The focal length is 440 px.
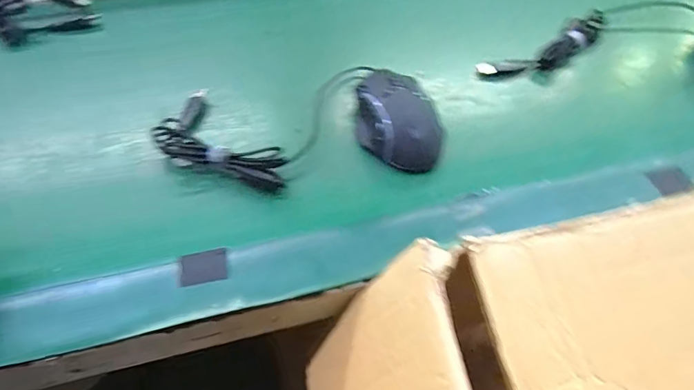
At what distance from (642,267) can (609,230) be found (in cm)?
3.1

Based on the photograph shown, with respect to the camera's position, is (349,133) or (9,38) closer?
(349,133)

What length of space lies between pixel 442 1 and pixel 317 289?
446 millimetres

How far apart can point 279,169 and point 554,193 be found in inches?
9.36

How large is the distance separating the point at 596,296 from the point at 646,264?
0.04m

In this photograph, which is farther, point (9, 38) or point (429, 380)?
point (9, 38)

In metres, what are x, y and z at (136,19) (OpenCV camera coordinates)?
(-0.246, -0.205, 0.510)

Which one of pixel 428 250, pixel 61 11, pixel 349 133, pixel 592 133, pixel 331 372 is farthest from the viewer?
pixel 61 11

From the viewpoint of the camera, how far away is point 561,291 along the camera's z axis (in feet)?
0.90

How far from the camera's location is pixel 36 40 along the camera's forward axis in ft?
1.59

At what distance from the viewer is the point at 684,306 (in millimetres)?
284

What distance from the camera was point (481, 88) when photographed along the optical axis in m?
0.45

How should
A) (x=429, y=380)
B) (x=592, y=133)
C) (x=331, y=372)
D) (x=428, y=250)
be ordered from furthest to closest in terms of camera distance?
(x=592, y=133)
(x=331, y=372)
(x=428, y=250)
(x=429, y=380)

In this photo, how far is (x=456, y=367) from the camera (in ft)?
0.77

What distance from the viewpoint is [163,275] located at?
0.31 metres

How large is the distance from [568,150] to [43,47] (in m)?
0.56

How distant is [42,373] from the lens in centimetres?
29.6

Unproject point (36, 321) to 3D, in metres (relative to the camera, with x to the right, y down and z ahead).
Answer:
(-0.209, 0.085, 0.294)

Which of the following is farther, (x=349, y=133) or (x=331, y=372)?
(x=349, y=133)

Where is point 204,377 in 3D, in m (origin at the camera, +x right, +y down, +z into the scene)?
(-0.162, 0.209, 0.498)

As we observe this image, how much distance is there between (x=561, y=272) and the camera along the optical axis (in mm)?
279

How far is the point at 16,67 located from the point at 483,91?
0.51m

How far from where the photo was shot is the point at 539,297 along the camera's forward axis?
0.894 feet
